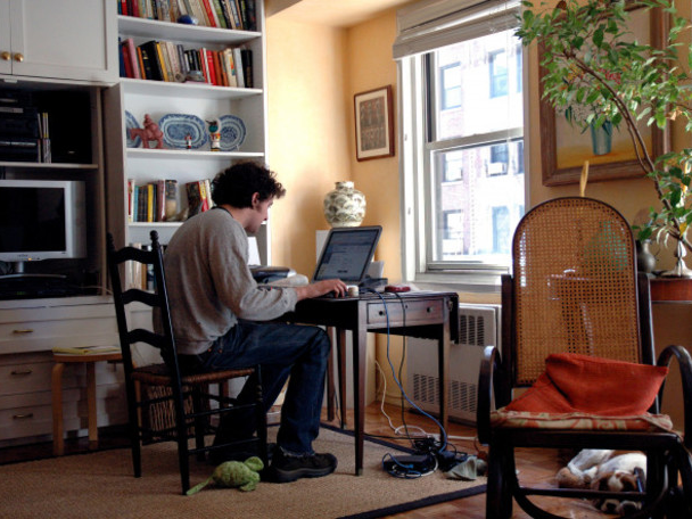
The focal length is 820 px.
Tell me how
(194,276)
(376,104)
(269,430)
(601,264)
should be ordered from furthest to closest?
(376,104) > (269,430) > (194,276) > (601,264)

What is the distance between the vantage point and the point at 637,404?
7.19 feet

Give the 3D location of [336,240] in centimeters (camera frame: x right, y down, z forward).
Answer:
(-5, -9, 384)

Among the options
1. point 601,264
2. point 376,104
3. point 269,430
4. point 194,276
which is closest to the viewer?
point 601,264

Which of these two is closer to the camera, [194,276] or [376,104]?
[194,276]

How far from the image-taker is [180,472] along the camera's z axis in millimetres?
3183

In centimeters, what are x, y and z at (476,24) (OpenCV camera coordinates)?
(65, -117, 409)

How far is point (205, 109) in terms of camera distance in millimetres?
4705

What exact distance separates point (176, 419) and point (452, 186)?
7.38ft

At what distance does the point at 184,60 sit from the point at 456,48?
4.88ft

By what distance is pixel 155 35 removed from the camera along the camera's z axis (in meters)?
4.50

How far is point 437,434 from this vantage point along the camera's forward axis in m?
3.90

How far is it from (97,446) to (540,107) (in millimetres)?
2578

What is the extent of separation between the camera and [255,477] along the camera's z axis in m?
3.01

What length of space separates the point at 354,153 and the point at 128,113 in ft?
4.61

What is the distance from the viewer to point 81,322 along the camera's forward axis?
155 inches

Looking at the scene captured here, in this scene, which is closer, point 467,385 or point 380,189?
point 467,385

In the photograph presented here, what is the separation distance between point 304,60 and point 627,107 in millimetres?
2547

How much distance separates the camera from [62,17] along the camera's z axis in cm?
400

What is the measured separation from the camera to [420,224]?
4.71 metres

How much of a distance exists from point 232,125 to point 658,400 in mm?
3040

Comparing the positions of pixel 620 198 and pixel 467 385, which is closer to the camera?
pixel 620 198

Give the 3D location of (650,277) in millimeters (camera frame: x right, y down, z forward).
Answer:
(1113, 64, 2991)
